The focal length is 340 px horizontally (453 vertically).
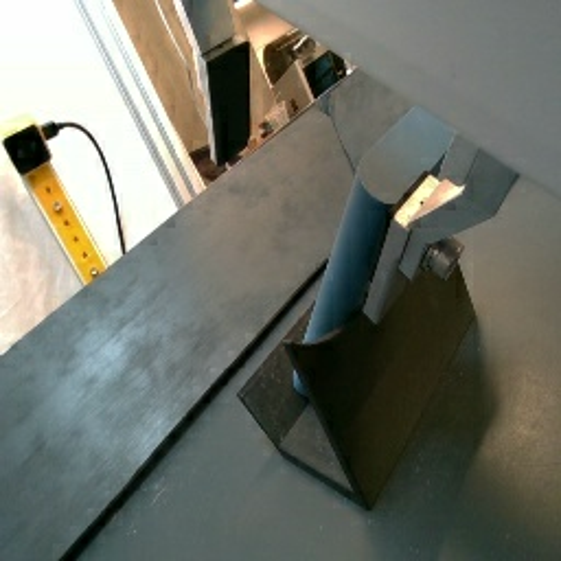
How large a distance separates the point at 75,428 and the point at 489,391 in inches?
13.98

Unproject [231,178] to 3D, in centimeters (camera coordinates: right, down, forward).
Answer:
(-6.5, -11.9, 52.4)

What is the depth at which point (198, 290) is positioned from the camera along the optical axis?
420mm

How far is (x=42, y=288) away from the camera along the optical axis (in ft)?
1.60

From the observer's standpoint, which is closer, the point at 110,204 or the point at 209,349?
the point at 209,349

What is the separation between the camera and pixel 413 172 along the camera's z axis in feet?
0.40

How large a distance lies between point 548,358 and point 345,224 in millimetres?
116

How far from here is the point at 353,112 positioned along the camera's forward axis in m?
0.55

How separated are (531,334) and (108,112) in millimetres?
580

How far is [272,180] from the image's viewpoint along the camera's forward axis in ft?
1.71

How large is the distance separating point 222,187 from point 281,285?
6.61 inches

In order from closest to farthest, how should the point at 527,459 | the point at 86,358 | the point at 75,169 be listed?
the point at 527,459 → the point at 86,358 → the point at 75,169

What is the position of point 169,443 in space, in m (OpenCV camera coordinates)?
(-0.103, 0.120, 0.339)

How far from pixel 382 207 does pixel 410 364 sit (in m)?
0.09

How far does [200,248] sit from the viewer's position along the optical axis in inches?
17.87

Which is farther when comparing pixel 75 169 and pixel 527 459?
pixel 75 169

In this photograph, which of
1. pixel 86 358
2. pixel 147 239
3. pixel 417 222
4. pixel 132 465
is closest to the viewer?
pixel 417 222

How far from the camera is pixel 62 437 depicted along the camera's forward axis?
0.33 meters

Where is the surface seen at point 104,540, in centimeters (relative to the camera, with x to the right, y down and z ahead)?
(-14.4, 16.3, 28.7)

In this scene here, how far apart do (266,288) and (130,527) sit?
0.757 ft

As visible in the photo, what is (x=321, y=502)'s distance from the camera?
0.18 meters

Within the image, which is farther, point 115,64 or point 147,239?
point 115,64

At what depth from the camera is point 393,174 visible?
12.2cm
